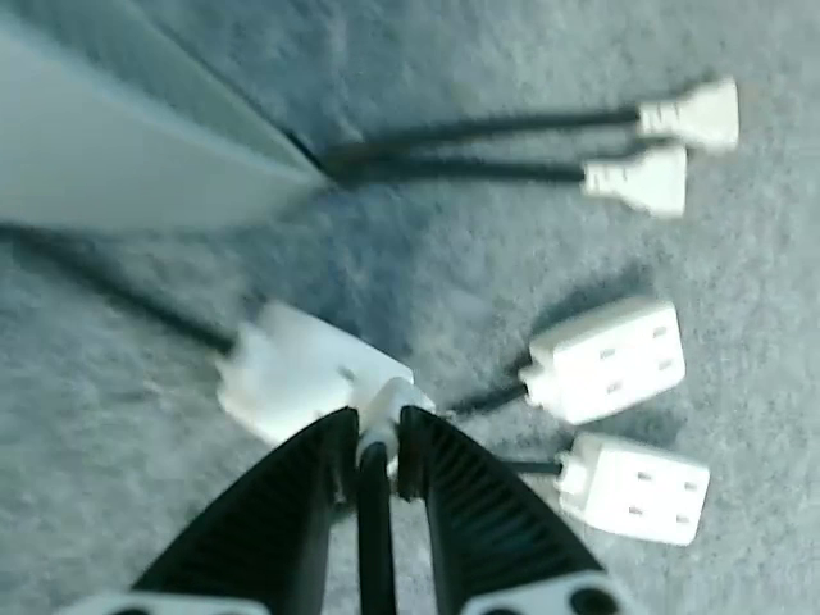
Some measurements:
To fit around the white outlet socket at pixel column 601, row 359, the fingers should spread 35 millimeters.
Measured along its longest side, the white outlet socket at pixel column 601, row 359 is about 56 millimeters.
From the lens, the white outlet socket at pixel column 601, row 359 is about 189 millimeters away.
